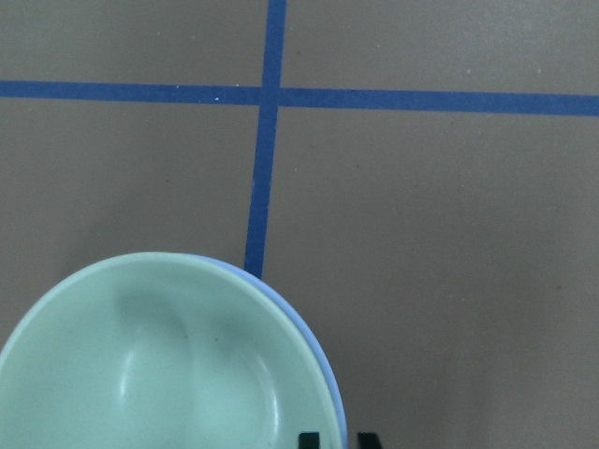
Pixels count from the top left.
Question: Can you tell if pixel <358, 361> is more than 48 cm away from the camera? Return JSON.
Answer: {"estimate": false}

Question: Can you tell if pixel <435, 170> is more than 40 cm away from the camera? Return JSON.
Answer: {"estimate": false}

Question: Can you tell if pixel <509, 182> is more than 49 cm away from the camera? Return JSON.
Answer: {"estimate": false}

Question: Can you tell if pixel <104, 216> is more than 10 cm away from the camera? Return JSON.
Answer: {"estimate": true}

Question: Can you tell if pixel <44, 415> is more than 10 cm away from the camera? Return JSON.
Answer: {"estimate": true}

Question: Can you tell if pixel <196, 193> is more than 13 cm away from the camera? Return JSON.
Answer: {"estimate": true}

